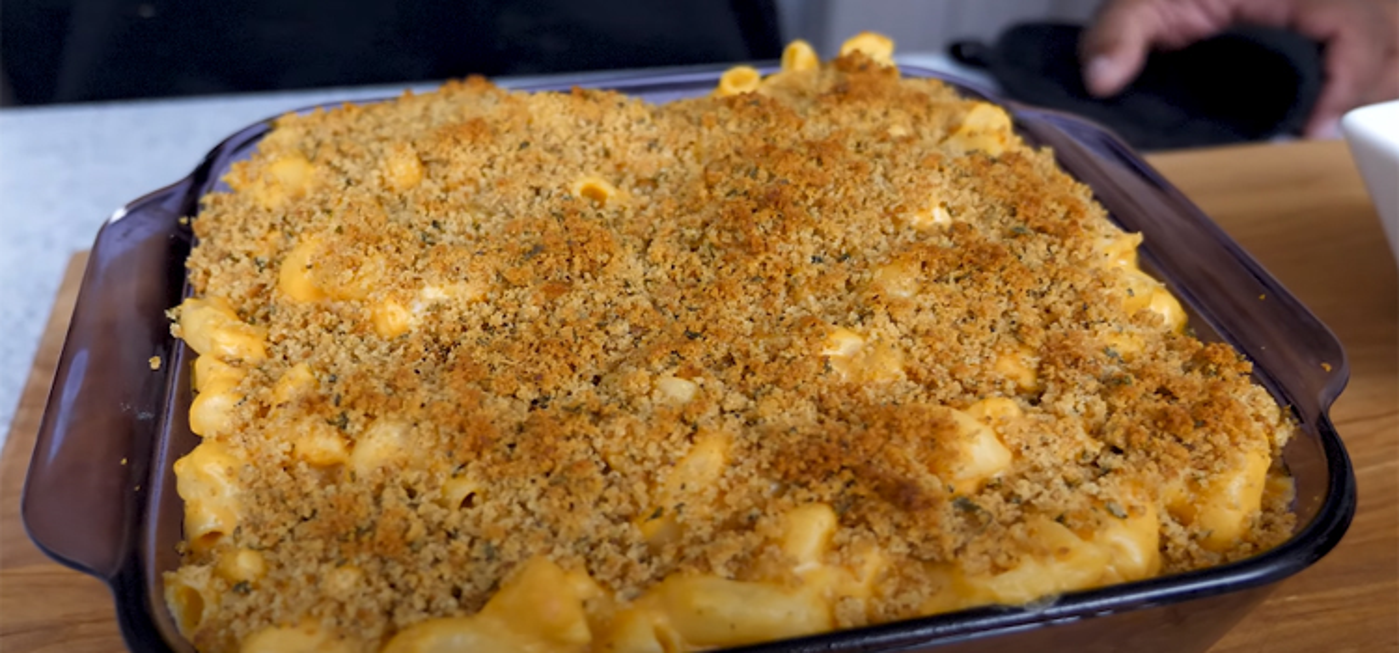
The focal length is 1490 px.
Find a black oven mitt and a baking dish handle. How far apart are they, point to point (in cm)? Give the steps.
Black oven mitt: at (1168, 84), depth ~ 78.7 cm
Baking dish handle: at (110, 387), depth ~ 46.7 cm
Difference across the image ~ 45.8 cm
Depth difference = 78.7 - 46.7 = 32.0 cm
Straight-line distance = sqrt(difference across the image**2 + depth difference**2) = sqrt(45.8**2 + 32.0**2) = 55.9 cm
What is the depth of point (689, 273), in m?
0.495
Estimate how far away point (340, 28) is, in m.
0.869
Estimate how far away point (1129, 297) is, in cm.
48.8
